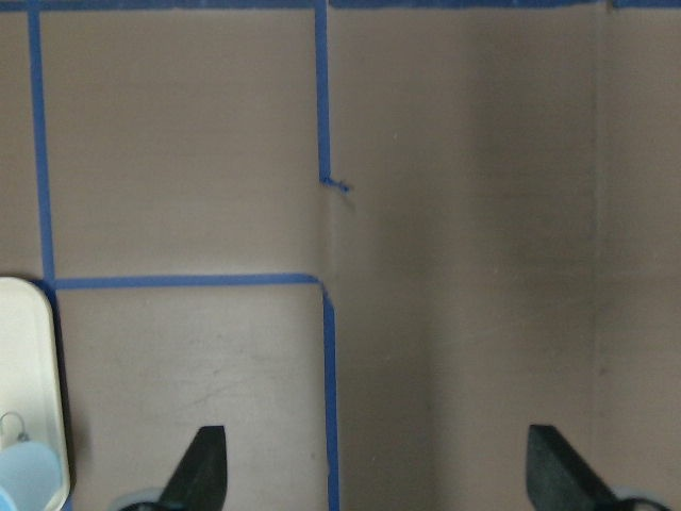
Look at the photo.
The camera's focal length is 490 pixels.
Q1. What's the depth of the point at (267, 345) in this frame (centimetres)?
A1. The point at (267, 345) sits about 44.5cm away.

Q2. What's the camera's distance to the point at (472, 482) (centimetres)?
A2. 46.2cm.

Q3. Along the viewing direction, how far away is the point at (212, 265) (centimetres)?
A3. It's roughly 43.6cm from the lens.

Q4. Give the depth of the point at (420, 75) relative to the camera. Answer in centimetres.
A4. Close to 42.3cm.

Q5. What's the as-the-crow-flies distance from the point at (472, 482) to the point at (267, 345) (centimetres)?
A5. About 23.2cm apart.

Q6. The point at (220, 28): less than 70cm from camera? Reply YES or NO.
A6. YES.

